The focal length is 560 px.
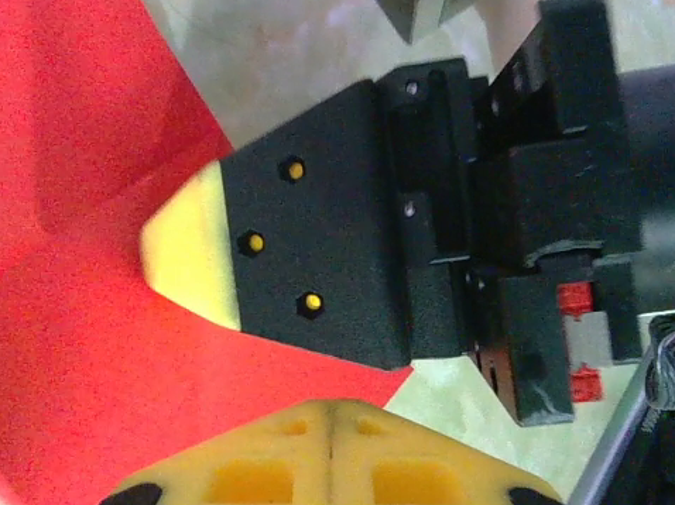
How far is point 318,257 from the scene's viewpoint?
113 millimetres

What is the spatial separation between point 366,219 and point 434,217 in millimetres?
15

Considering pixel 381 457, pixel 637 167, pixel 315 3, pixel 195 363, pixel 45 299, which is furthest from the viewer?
pixel 315 3

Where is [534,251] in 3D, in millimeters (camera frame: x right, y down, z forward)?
(30, 0, 85)

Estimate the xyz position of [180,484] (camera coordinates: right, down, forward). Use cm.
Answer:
(-1.8, 2.7, 6.6)

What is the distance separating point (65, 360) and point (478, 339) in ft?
0.31

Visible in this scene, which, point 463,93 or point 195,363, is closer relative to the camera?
point 463,93

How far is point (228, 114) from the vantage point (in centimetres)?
16.1

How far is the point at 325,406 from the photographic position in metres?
0.09

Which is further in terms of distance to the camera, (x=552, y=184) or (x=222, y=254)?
(x=222, y=254)

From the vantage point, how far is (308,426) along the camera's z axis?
8.1 cm

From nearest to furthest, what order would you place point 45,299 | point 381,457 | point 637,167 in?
point 381,457 < point 637,167 < point 45,299

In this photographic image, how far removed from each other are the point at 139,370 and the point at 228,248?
4.9cm

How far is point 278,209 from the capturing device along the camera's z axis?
0.11m

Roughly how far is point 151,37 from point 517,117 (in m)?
0.10

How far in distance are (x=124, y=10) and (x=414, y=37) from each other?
0.08 metres

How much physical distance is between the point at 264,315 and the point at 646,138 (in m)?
0.08

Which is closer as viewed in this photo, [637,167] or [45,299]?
[637,167]

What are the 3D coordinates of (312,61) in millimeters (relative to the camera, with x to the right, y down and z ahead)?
(-8, -65, 184)

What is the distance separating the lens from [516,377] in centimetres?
8.8

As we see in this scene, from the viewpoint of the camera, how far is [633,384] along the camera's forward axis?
1.094ft

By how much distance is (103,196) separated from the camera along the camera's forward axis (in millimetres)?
137

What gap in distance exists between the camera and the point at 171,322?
147 millimetres
